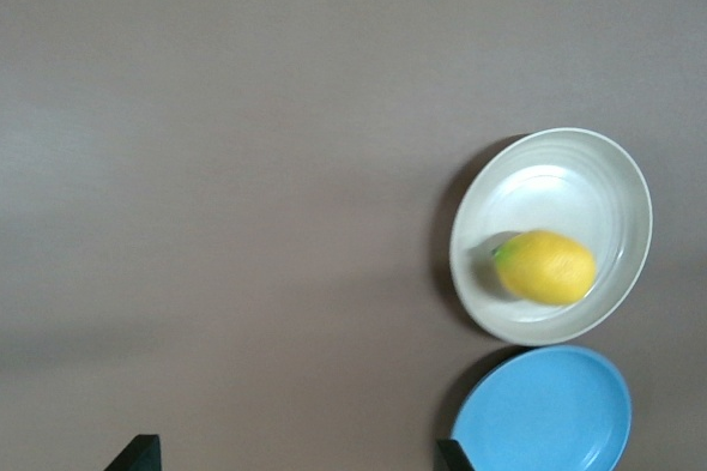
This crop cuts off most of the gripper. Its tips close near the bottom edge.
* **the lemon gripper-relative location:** 19.0 centimeters to the right, then 5.9 centimeters up, then 22.4 centimeters forward
